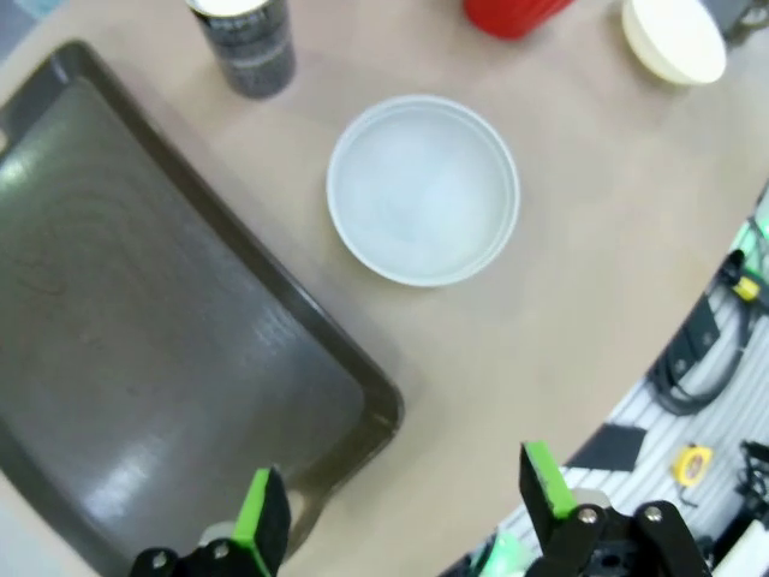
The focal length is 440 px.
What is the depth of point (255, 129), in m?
0.271
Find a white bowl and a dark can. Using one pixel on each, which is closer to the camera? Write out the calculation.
White bowl: at (423, 183), depth ≈ 26.7 cm
Dark can: at (246, 30), depth ≈ 18.7 cm
Compare the depths: 18.7 < 26.7
Answer: dark can
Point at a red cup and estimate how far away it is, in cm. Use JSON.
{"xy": [506, 18], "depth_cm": 25.9}
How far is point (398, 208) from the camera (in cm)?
26.9
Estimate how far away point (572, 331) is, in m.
0.333
